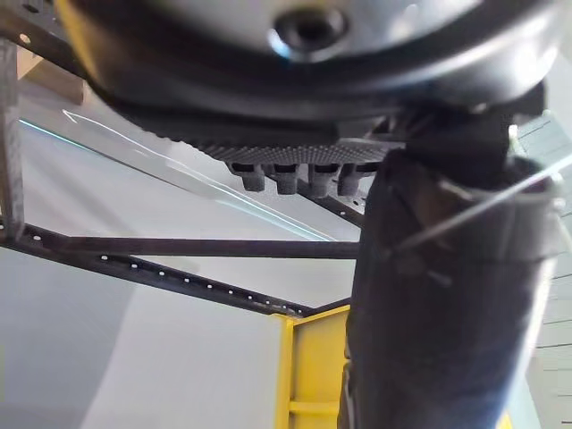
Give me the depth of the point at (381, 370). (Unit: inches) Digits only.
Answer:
2.5
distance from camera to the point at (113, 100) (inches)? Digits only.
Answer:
2.0
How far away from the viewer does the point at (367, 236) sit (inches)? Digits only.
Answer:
2.5
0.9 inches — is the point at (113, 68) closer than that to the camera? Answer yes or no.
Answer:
no
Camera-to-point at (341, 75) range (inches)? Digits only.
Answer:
1.8
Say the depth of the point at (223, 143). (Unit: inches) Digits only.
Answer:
2.4
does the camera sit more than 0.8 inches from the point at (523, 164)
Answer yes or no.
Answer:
yes
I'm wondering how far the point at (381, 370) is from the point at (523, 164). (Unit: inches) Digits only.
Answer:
2.0
